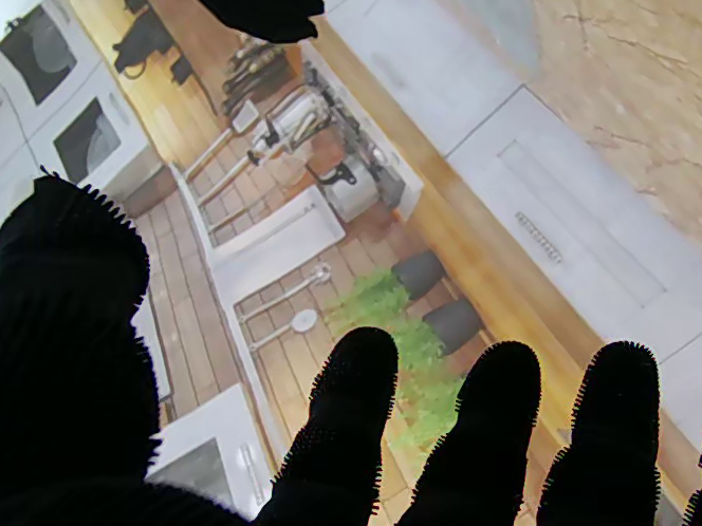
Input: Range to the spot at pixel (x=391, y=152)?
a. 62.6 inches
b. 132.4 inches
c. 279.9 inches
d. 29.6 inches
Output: d
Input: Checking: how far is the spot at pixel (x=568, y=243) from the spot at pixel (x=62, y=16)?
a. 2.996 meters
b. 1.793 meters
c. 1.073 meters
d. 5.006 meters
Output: c
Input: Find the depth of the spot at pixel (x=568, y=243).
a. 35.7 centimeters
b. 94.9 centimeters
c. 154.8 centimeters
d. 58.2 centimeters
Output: d
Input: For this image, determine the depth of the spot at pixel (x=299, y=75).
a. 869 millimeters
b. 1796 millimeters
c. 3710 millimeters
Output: a
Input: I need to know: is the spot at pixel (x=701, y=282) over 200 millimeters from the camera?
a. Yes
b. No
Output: a
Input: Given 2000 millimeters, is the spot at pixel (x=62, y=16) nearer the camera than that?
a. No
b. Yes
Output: b
